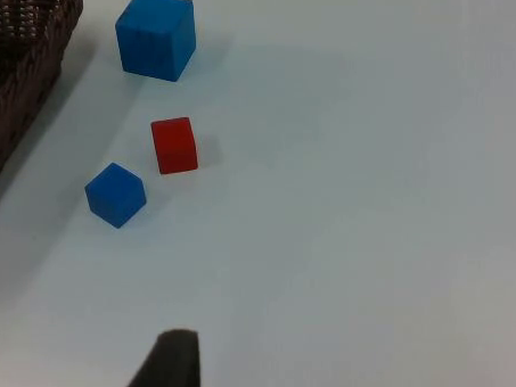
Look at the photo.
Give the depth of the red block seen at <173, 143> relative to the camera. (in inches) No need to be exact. The red block seen at <173, 143> sits about 20 in away.
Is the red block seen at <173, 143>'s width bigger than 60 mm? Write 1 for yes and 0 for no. 0
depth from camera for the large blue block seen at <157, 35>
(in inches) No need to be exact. Roughly 22 in.
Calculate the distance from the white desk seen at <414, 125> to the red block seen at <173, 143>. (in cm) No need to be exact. Around 19 cm.
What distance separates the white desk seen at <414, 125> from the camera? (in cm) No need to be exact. The white desk seen at <414, 125> sits about 55 cm away.
